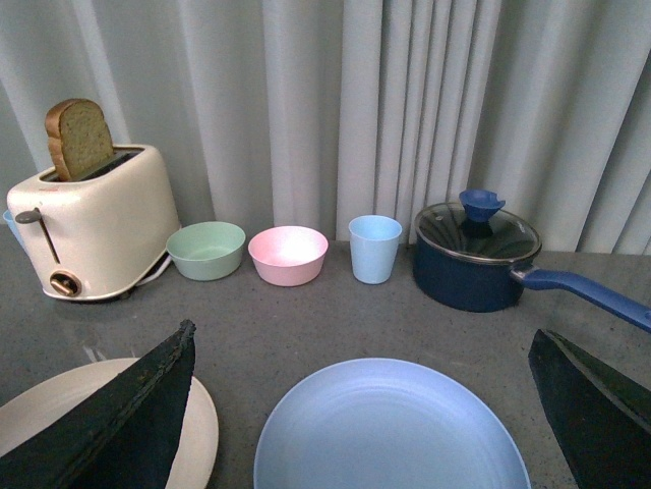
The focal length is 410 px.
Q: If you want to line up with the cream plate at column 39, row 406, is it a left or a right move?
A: For the cream plate at column 39, row 406, it's left.
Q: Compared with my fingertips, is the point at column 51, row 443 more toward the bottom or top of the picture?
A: The point at column 51, row 443 is nearer the bottom of the picture than the fingertips.
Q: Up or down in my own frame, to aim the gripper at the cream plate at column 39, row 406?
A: It's down.
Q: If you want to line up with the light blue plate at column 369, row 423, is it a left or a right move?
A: For the light blue plate at column 369, row 423, it's right.
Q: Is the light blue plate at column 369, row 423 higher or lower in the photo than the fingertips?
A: In the photo, the light blue plate at column 369, row 423 appears lower than the fingertips.
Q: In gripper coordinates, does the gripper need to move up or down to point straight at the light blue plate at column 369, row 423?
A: Go down.
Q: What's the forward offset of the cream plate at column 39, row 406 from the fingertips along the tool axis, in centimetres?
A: Estimated 17.9 cm.
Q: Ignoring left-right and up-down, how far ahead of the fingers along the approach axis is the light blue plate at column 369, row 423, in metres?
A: Still 0.177 m.
